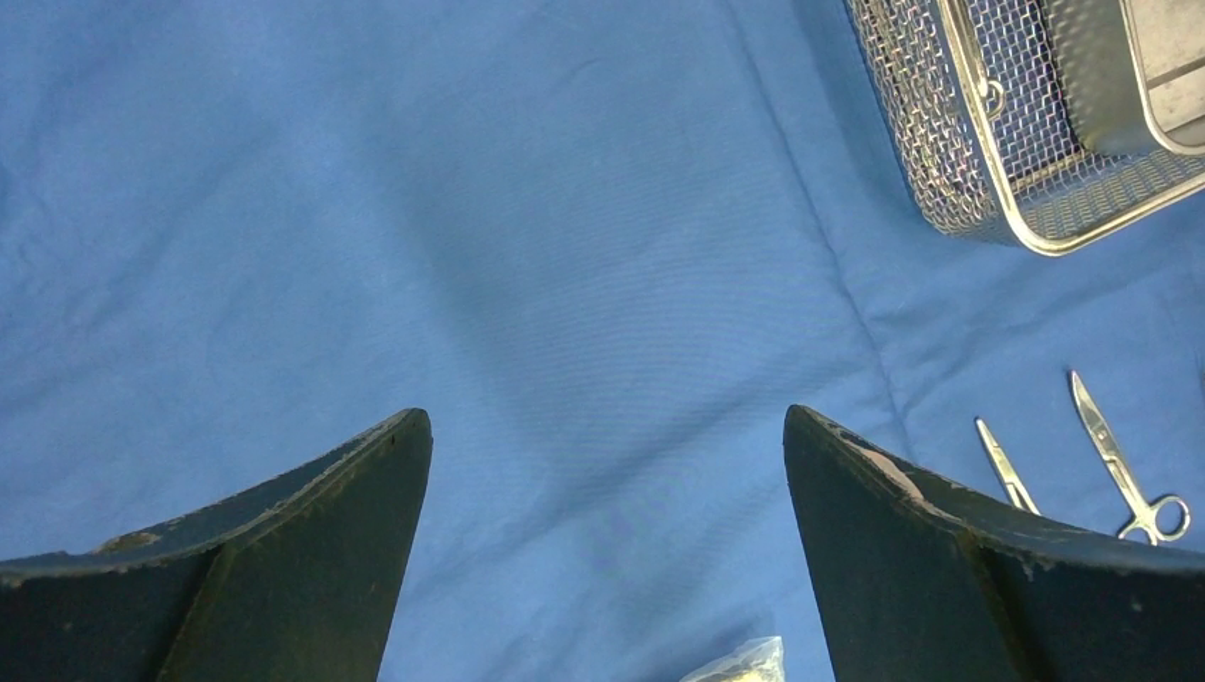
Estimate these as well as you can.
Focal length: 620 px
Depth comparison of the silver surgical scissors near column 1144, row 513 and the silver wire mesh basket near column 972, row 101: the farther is the silver surgical scissors.
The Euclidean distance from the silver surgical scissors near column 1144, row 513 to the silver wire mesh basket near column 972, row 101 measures 289 mm.
